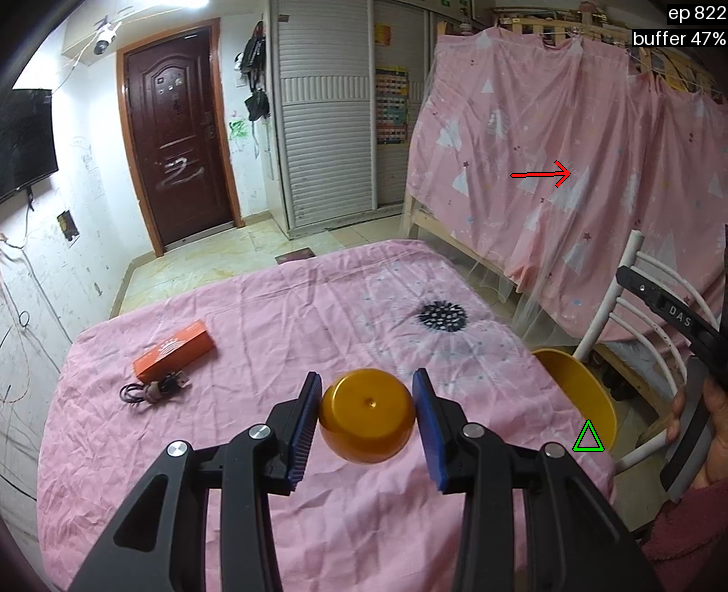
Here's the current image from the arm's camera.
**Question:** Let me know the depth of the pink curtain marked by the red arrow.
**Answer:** 32.8 in

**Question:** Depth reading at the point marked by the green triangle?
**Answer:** 6.7 in

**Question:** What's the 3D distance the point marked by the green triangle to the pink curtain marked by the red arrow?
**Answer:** 45.4 in

